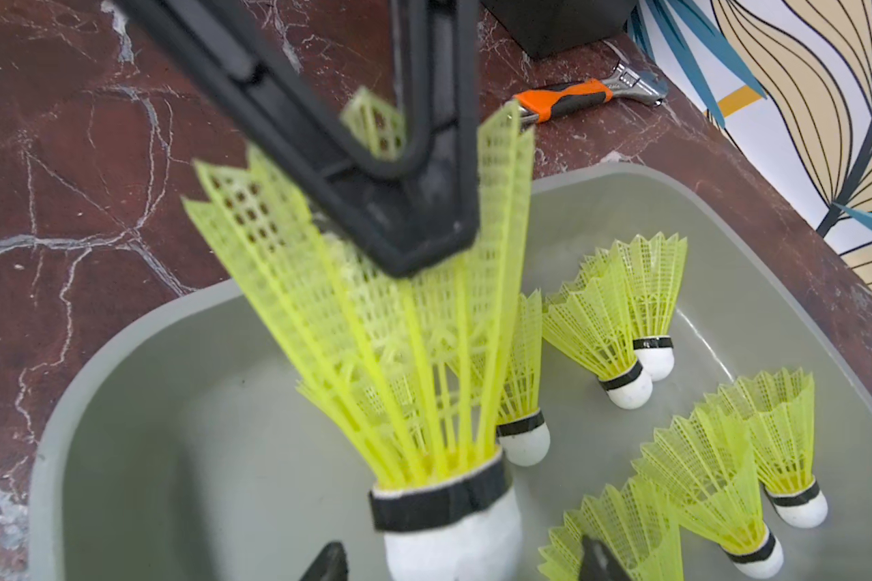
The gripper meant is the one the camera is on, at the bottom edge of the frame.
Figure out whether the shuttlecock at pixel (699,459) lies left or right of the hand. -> right
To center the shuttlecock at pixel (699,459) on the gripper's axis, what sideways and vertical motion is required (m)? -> right 0.133 metres / down 0.104 metres
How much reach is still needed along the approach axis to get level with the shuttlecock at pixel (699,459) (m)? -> 0.136 metres
